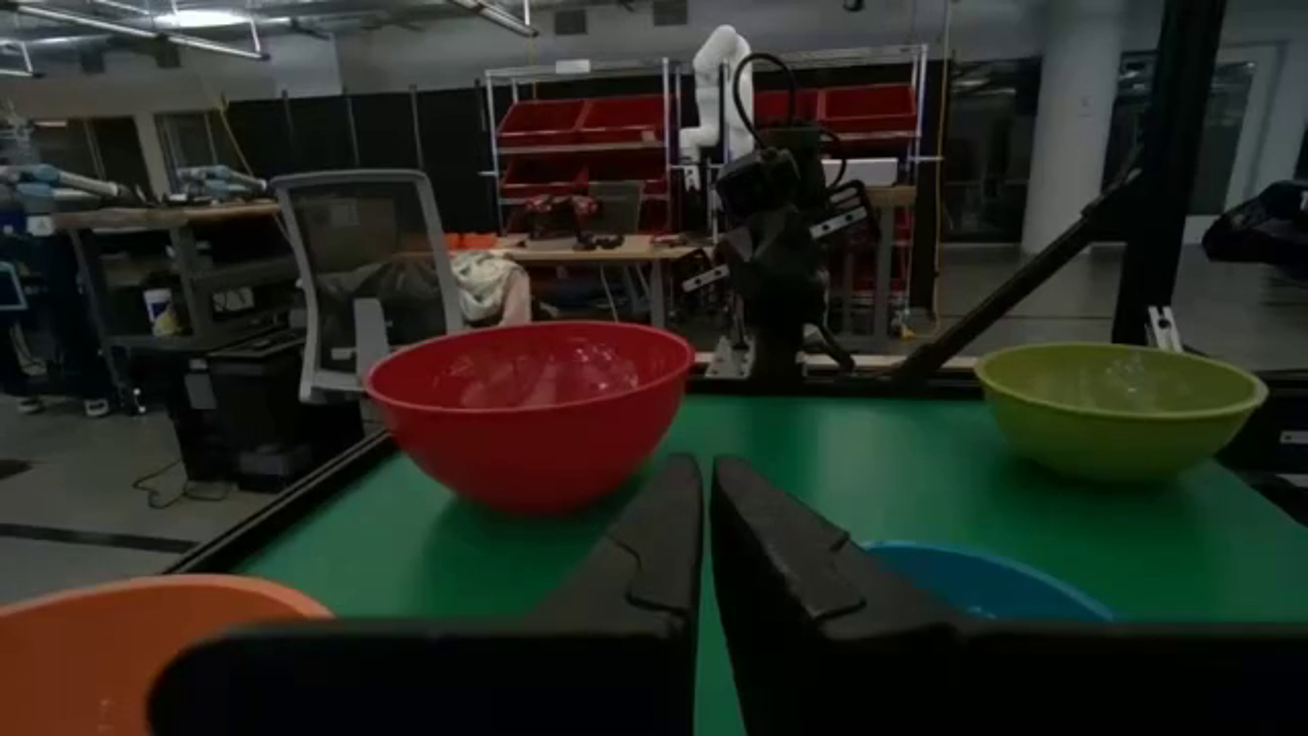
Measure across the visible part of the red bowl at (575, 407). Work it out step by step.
Real size ≈ 19.6 cm
Edges: (385, 417), (671, 417)
Size in the image = 671 - 385 = 286 px
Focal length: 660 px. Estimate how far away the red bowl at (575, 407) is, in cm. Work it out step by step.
Distance = focal length * real size / size in the image = 660 * 19.6 / 286 = 45.2 cm
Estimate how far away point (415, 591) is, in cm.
41.3
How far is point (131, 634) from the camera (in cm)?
28.2
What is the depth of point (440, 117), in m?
3.933
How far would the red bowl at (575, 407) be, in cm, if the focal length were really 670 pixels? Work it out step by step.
Distance = focal length * real size / size in the image = 670 * 19.6 / 286 = 45.9 cm
